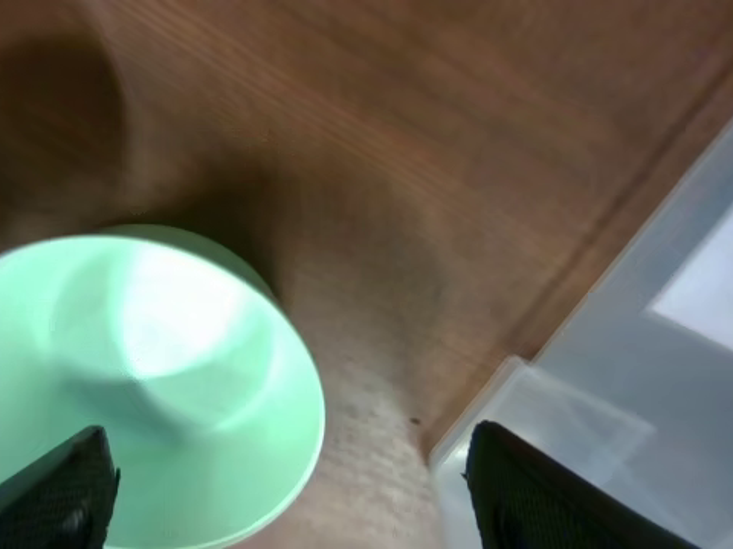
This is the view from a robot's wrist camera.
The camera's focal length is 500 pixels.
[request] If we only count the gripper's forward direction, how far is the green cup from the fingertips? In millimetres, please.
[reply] ~91 mm.
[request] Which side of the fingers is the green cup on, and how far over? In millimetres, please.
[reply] Left 73 mm.
